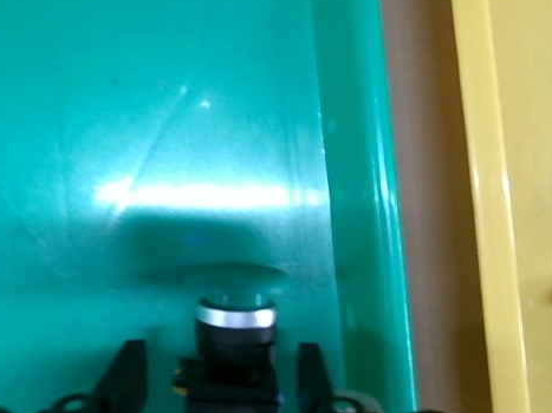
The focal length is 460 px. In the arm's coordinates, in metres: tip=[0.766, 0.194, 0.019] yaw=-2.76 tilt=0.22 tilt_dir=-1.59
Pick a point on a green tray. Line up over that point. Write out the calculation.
Green tray: pixel (51, 93)
Spot straight below the gripper: (224, 367)
Offset right in the image ≈ -0.069 m
Offset up in the image ≈ 0.105 m
Image right, in the arm's axes = (cos(yaw), sin(yaw)) = (cos(-2.76), sin(-2.76)) = (-0.928, -0.372)
Image up, in the arm's axes = (-sin(yaw), cos(yaw)) = (0.372, -0.928)
Move = offset right × image right + offset up × image up = -0.069 × (-0.928, -0.372) + 0.105 × (0.372, -0.928) = (0.103, -0.072) m
New position = tip + move = (0.766, 0.194) + (0.103, -0.072) = (0.869, 0.122) m
Length of the move = √(0.103² + (-0.072)²) = 0.126 m
Lined up before moving (within 0.02 m)? 0.126 ≥ 0.02, so no
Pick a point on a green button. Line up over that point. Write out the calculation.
Green button: pixel (234, 323)
Spot straight below the gripper: (224, 367)
Offset right in the image ≈ 0.004 m
Offset up in the image ≈ 0.017 m
Image right, in the arm's axes = (cos(yaw), sin(yaw)) = (cos(-2.76), sin(-2.76)) = (-0.928, -0.372)
Image up, in the arm's axes = (-sin(yaw), cos(yaw)) = (0.372, -0.928)
Move = offset right × image right + offset up × image up = 0.004 × (-0.928, -0.372) + 0.017 × (0.372, -0.928) = (0.003, -0.017) m
New position = tip + move = (0.766, 0.194) + (0.003, -0.017) = (0.769, 0.177) m
Length of the move = √(0.003² + (-0.017)²) = 0.017 m
Lined up before moving (within 0.02 m)? 0.017 < 0.02, so yes
